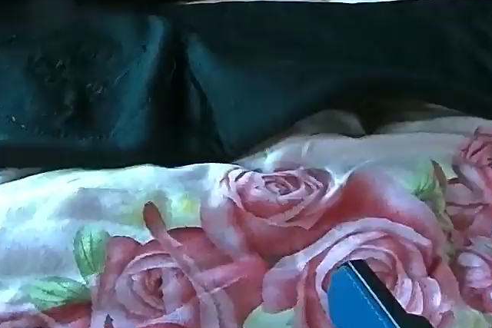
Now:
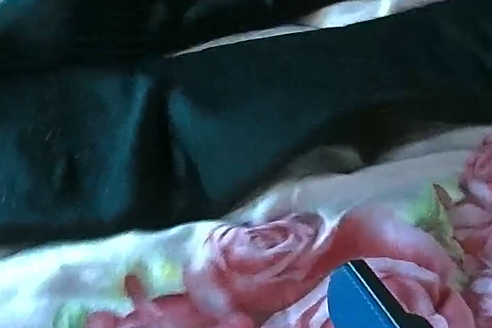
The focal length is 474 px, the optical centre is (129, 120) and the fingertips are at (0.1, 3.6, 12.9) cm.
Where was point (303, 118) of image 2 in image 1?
[313, 82]
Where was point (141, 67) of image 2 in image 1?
[157, 10]
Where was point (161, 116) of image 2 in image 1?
[178, 59]
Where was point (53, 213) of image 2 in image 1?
[64, 139]
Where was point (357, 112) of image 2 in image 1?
[363, 85]
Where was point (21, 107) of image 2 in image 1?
[31, 34]
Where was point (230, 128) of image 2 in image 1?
[245, 80]
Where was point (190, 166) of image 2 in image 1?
[205, 110]
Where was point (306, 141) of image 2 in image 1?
[315, 104]
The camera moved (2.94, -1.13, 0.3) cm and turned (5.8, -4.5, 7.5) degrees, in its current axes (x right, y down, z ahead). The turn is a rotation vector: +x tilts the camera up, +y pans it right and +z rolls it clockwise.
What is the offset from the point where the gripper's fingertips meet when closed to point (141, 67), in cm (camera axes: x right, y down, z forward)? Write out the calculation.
In image 1: (157, 10)
Lens distortion: small
With the camera's turn undone = (157, 10) rotated by (-5.8, 4.5, -7.5) degrees = (182, 54)
Parallax in x = 182 - 141 = 41 px
Pixels from centre = 182 - 129 = 53 px
Depth = (focal length · move right - pixels from centre · move ahead) / parallax = (474 · 2.94 - 53 · 0.3) / 41 = (1393.56 - 15.9) / 41 = 1377.66 / 41 = 33.6 cm
Right of the camera = (x - centre x) · depth / focal length = (141 - 129) · 33.6 / 474 = 0.9 cm
Down from the camera = (y - centre y) · depth / focal length = (67 - 120) · 33.6 / 474 = -3.8 cm
Offset = (right, down, depth) - fingertips = (0.9, -3.8, 33.6) - (0.1, 3.6, 12.9) = (0.8, -7.4, 20.7) cm
Between the fingers? no
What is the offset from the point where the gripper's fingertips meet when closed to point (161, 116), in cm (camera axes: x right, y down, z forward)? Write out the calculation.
In image 1: (178, 59)
Lens distortion: small
With the camera's turn undone = (178, 59) rotated by (-5.8, 4.5, -7.5) degrees = (210, 99)
Parallax in x = 210 - 161 = 49 px
Pixels from centre = 210 - 129 = 81 px
Depth = (focal length · move right - pixels from centre · move ahead) / parallax = (474 · 2.94 - 81 · 0.3) / 49 = (1393.56 - 24.3) / 49 = 1369.26 / 49 = 27.9 cm
Right of the camera = (x - centre x) · depth / focal length = (161 - 129) · 27.9 / 474 = 1.9 cm
Down from the camera = (y - centre y) · depth / focal length = (116 - 120) · 27.9 / 474 = -0.2 cm
Offset = (right, down, depth) - fingertips = (1.9, -0.2, 27.9) - (0.1, 3.6, 12.9) = (1.8, -3.8, 15.0) cm
Between the fingers? no
